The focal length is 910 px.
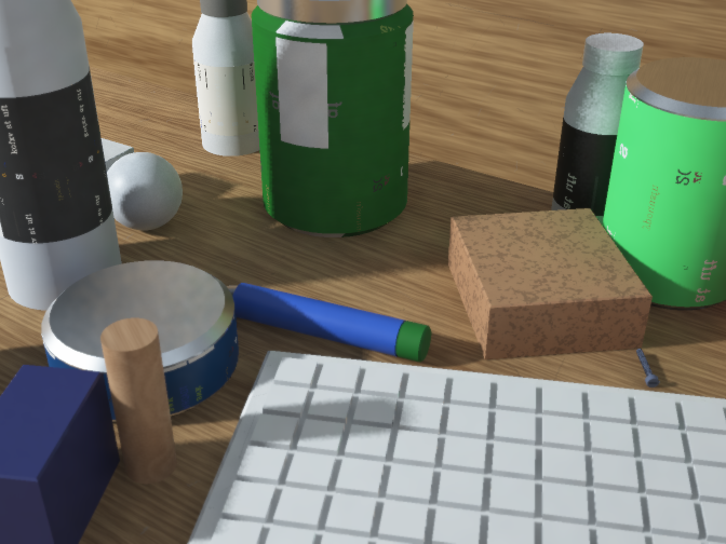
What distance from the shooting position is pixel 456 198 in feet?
1.863

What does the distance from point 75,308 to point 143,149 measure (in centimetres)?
24.5

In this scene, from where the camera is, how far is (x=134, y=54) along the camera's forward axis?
1.261m

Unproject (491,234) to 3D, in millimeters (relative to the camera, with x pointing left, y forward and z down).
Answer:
(-66, 468, -19)

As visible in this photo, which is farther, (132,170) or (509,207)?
(509,207)

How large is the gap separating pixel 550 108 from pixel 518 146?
6.0 cm

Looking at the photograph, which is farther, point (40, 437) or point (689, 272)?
point (689, 272)

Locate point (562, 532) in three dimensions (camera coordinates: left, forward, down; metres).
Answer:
(-0.070, 0.321, 0.092)

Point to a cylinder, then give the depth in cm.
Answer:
(139, 398), 33.9 cm

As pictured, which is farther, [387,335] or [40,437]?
[387,335]

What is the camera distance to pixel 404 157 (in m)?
0.522

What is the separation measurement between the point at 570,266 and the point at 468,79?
22.98 inches

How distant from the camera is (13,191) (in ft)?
1.401

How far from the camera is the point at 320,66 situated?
0.465 meters

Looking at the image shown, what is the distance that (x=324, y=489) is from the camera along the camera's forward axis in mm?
340

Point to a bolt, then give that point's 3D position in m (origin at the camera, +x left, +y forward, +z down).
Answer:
[649,376], at (-0.130, 0.412, 0.047)

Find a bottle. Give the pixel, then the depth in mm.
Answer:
[226,78], 588 mm

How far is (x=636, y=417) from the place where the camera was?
1.227ft

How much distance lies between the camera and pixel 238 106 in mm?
600

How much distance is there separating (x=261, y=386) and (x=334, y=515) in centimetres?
8.2

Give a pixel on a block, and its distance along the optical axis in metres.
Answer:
(38, 460), 0.306 metres
